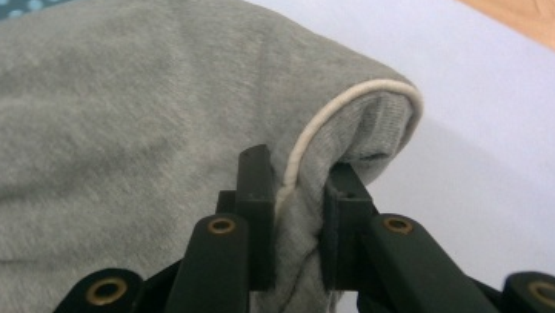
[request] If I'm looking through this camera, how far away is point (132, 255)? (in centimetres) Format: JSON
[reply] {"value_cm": 12}
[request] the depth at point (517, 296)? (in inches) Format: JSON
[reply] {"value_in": 2}
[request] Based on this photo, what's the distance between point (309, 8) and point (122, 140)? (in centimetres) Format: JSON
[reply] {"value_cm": 20}
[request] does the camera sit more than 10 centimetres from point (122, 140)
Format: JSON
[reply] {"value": true}
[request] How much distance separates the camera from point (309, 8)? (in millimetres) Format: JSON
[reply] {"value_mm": 281}
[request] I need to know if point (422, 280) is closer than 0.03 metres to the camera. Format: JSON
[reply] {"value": false}
